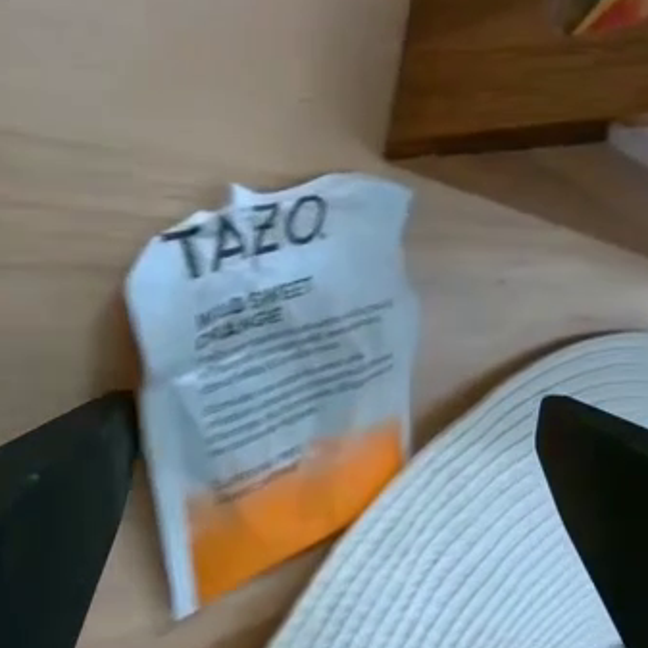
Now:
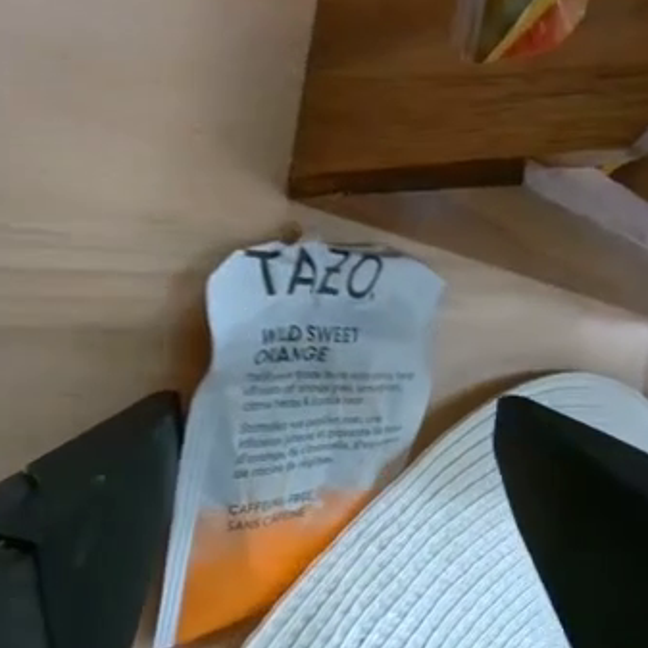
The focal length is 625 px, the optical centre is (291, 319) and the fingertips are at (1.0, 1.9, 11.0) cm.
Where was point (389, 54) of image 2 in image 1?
[481, 27]
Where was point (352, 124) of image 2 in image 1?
[445, 92]
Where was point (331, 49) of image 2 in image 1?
[427, 25]
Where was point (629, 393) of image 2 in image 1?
out of view
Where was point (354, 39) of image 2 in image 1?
[448, 15]
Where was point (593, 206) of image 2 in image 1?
out of view
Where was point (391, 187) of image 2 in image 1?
[480, 148]
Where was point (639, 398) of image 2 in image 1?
out of view
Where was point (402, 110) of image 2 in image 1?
[493, 79]
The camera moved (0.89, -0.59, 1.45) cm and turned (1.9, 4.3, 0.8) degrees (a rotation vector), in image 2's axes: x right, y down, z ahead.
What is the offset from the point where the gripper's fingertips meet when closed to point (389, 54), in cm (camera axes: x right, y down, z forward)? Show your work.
Same point in image 1: (481, 27)
Lens distortion: small
Corrected for the turn = (481, 27) rotated by (-1.9, -4.3, -0.8) degrees = (425, 55)
Shift in x = 425 - 389 = 36 px
Pixels from centre = 425 - 291 = 134 px
Depth = (focal length × move right - pixels from centre × move ahead) / shift = (625 × 0.89 - 134 × 1.45) / 36 = (556.25 - 194.3) / 36 = 361.95 / 36 = 10.1 cm
Right of the camera = (x - centre x) × depth / focal length = (389 - 291) × 10.1 / 625 = 1.6 cm
Down from the camera = (y - centre y) × depth / focal length = (54 - 319) × 10.1 / 625 = -4.3 cm
Offset = (right, down, depth) - fingertips = (1.6, -4.3, 10.1) - (1.0, 1.9, 11.0) = (0.6, -6.2, -0.9) cm
Would closing now pinch that exact spot? no
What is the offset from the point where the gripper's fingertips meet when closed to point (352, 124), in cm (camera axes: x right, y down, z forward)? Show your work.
Same point in image 1: (445, 92)
Lens distortion: small
Corrected for the turn = (445, 92) rotated by (-1.9, -4.3, -0.8) degrees = (392, 117)
Shift in x = 392 - 352 = 40 px
Pixels from centre = 392 - 291 = 101 px
Depth = (focal length × move right - pixels from centre × move ahead) / shift = (625 × 0.89 - 101 × 1.45) / 40 = (556.25 - 146.45) / 40 = 409.8 / 40 = 10.2 cm
Right of the camera = (x - centre x) × depth / focal length = (352 - 291) × 10.2 / 625 = 1.0 cm
Down from the camera = (y - centre y) × depth / focal length = (124 - 319) × 10.2 / 625 = -3.2 cm
Offset = (right, down, depth) - fingertips = (1.0, -3.2, 10.2) - (1.0, 1.9, 11.0) = (0.0, -5.1, -0.8) cm
Would closing now pinch that exact spot? no
